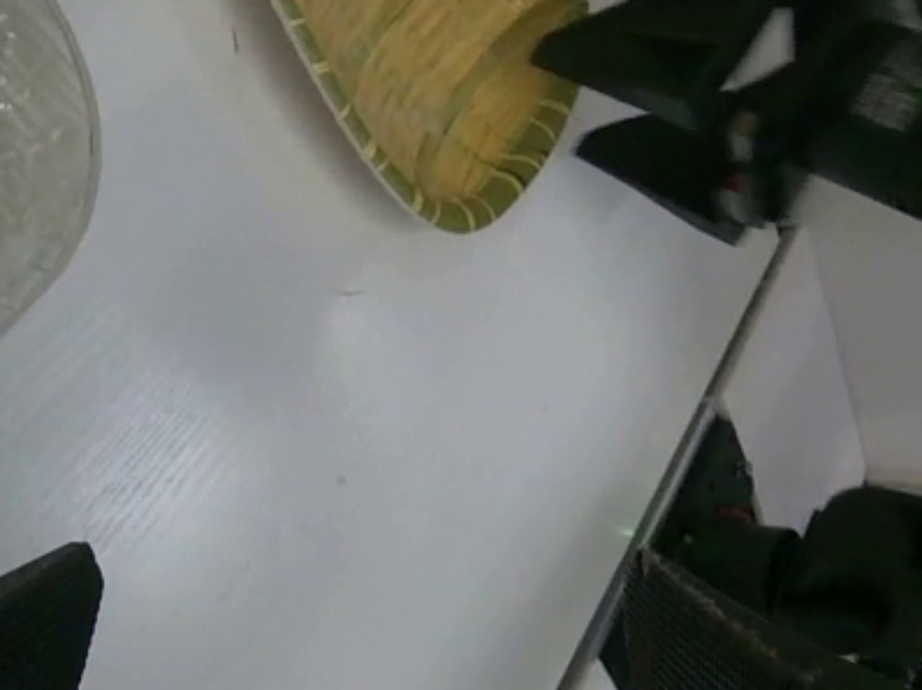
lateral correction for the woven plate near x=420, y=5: right: 1.5 centimeters
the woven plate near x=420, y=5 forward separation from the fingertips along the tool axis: 28.7 centimeters
